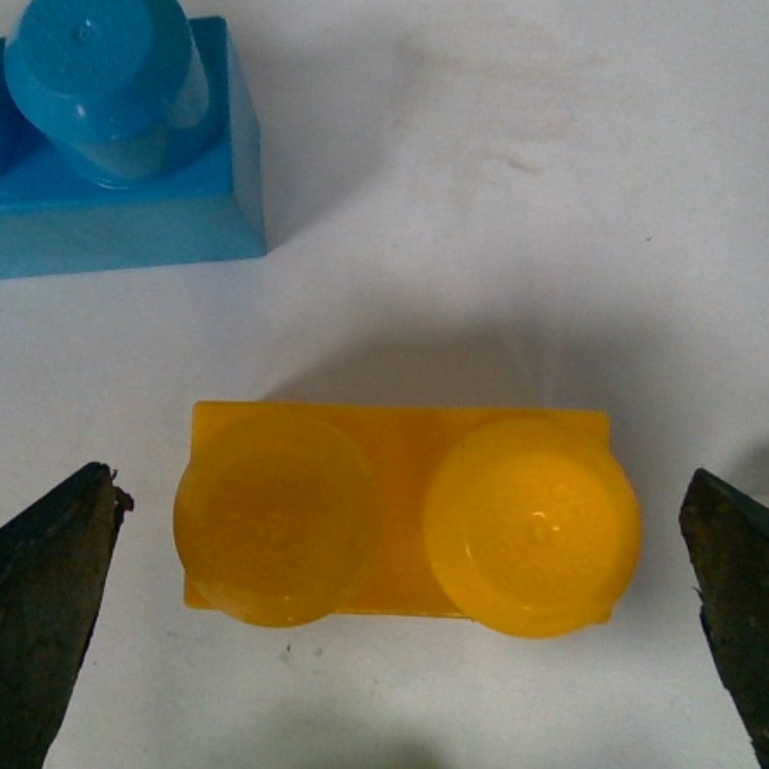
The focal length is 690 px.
(1) How far should the jaws open to grab the block at [491, 516] (centimetres)? No need to be exact.
Solution: 3
(2) how long the block at [491, 516] in real life
(Unit: centimetres) No need to be exact.
Solution: 6
(3) How far away does the block at [491, 516] sit from the point where this was shot (centimetres)? No need to be exact.
Solution: 8
